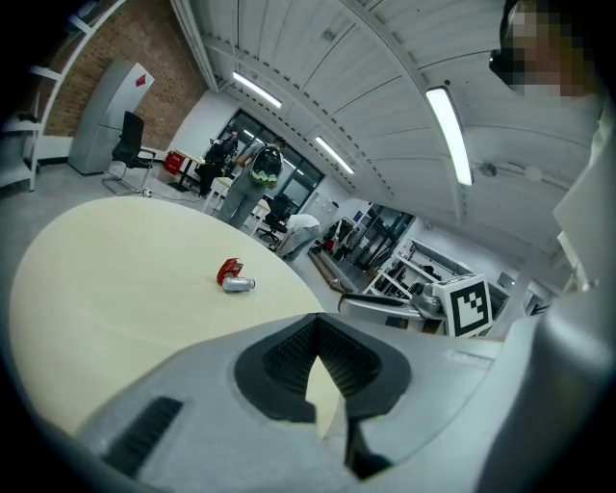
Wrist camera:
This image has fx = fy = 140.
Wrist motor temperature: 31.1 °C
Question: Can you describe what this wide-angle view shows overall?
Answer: A fisheye camera looks past a gripper with dark ridged fingers toward a pale rounded table with a small red and silver item on it. Behind it is a workshop-like room with a brick wall, a grey cabinet, shelving and long ceiling lights. A few people are in the room, including one standing and one bending over in the background.

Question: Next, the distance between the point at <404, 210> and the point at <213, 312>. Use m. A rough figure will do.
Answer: About 4.0 m

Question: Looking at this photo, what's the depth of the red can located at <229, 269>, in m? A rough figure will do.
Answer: About 0.4 m

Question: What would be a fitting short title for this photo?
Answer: Gripper over a pale table in a workshop

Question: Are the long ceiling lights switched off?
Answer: No, the ceiling lights are on.

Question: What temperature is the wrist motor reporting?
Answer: The wrist motor is reporting 31.1 °C.

